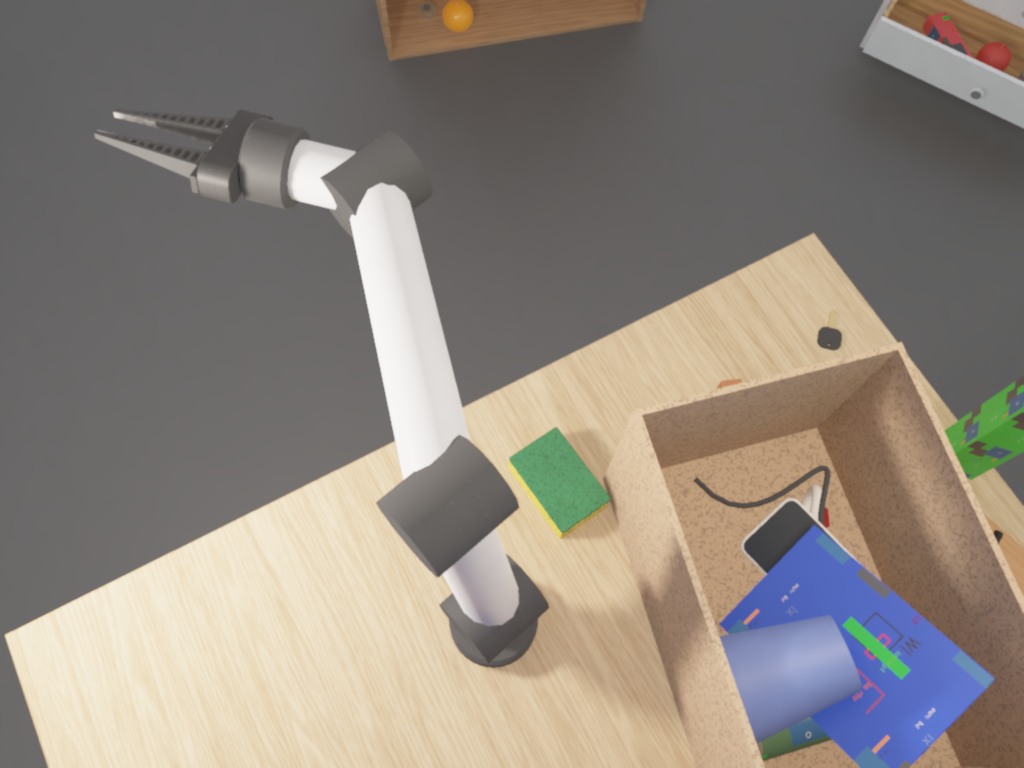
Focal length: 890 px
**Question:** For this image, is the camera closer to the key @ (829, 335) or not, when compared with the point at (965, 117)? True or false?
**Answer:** True

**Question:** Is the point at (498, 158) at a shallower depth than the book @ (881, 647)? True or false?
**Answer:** False

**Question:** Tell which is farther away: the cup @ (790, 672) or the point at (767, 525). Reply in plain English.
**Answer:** The point at (767, 525).

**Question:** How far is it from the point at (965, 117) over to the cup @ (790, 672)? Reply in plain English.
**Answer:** approx 79.6 inches

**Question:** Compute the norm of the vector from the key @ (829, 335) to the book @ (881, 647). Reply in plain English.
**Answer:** Looks like 16.2 inches.

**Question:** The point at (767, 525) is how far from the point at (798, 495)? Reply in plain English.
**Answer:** Around 6.2 inches.

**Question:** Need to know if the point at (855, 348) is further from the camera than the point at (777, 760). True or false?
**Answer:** True

